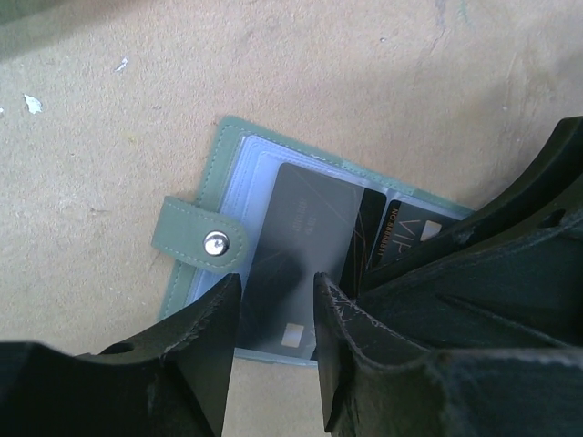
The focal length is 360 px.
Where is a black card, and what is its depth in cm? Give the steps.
Pixel: (321, 216)
Endpoints: (283, 354), (334, 178)
Size in the image = sqrt((334 - 283)^2 + (354 - 178)^2) = 183 px
Real size ≈ 8.5 cm
Distance from the camera = focal length * real size / size in the image = 360 * 8.5 / 183 = 16.7 cm
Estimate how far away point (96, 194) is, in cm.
14.6
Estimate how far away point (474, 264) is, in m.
0.131
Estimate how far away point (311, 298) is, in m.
0.165
